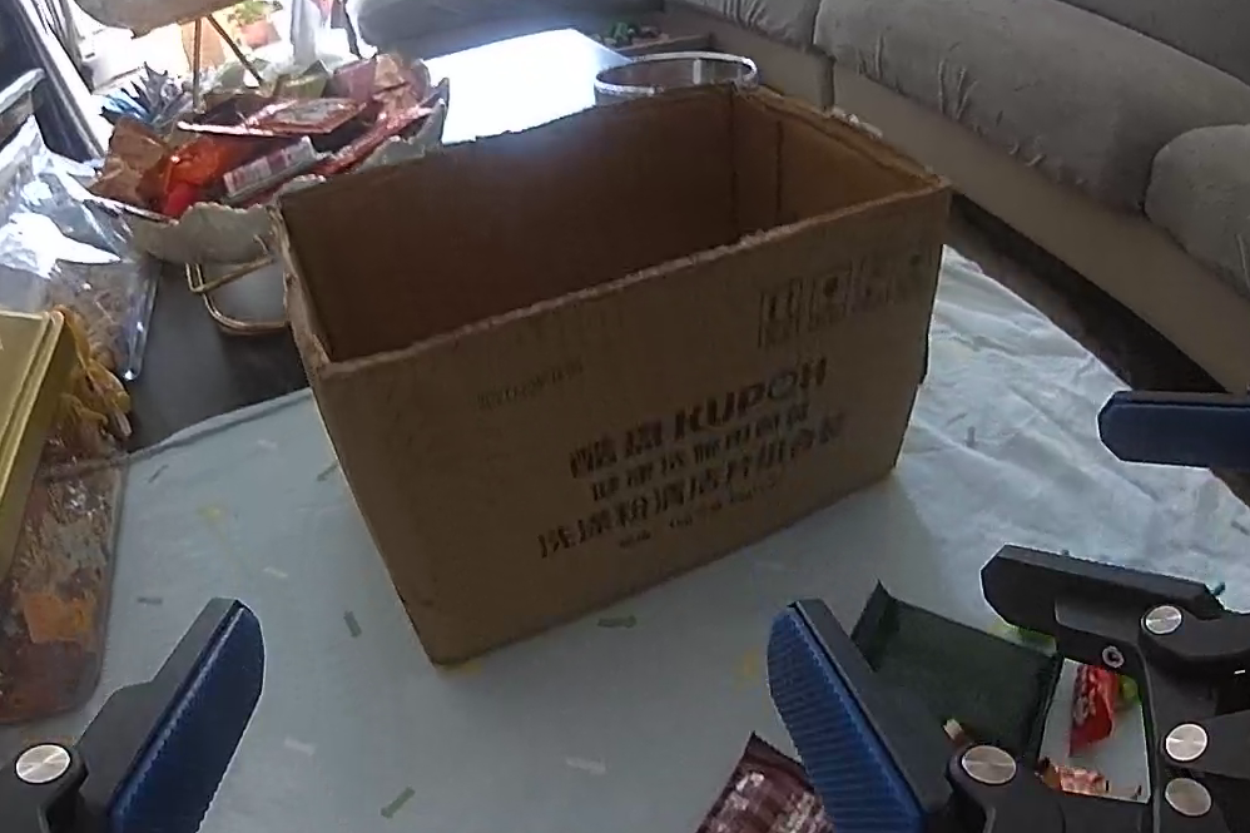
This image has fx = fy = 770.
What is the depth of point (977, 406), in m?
0.36
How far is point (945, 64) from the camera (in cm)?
90.4
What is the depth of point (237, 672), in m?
0.10
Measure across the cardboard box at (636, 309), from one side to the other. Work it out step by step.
True size ≈ 20.4 cm
Edges: (570, 117), (722, 554)
Size in the image = √((722 − 570)² + (554 − 117)²) = 463 px
